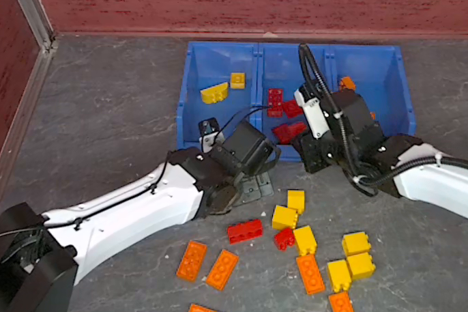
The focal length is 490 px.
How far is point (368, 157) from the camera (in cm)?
67.7
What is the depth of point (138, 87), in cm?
113.9
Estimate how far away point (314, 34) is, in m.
1.270
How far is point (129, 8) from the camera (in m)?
1.215
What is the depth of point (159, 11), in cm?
121.4
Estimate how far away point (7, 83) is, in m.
1.112
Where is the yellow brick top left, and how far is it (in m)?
(209, 95), 1.095 m
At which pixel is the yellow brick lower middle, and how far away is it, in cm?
(339, 270), 85.3 cm
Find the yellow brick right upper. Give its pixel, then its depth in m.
(354, 243), 0.887 m
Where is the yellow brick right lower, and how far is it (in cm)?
(361, 265), 85.5 cm
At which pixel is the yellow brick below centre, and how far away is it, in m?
(307, 243), 0.886 m
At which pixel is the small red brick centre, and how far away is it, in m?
(286, 238), 0.888 m
